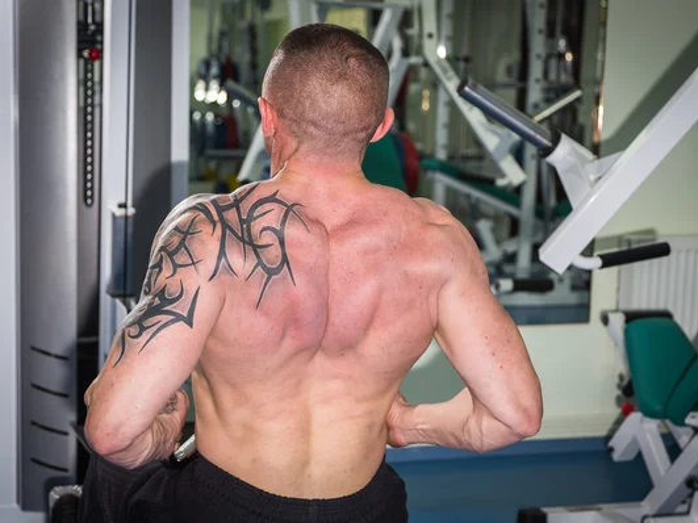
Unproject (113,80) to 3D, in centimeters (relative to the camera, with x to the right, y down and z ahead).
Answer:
(-68, -52, 275)

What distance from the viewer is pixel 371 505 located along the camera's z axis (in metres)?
1.63

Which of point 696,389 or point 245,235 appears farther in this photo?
point 696,389

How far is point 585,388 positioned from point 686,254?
2.44 ft

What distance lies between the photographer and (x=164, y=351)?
1359mm

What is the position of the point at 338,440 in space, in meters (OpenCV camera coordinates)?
(-0.02, 0.30, 1.58)

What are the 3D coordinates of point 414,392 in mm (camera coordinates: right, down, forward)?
(279, 555, 4046)

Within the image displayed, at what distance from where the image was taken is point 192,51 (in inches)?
166

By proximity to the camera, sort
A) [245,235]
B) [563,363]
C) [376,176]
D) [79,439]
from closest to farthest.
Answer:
[245,235] < [79,439] < [376,176] < [563,363]

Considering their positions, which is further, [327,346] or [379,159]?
[379,159]

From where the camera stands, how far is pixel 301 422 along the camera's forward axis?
1536 millimetres

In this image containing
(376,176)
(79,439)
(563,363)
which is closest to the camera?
(79,439)

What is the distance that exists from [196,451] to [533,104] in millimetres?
3455

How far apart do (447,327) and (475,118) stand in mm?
2744

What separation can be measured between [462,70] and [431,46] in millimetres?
745

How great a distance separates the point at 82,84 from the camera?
9.46ft

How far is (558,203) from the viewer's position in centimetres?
467

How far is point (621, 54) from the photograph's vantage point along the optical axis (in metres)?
4.19

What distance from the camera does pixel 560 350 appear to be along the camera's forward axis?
13.8 feet

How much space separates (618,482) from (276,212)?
9.36 ft

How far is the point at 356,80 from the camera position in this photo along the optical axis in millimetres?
1449

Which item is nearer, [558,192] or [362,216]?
[362,216]

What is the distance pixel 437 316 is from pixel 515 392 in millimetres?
184
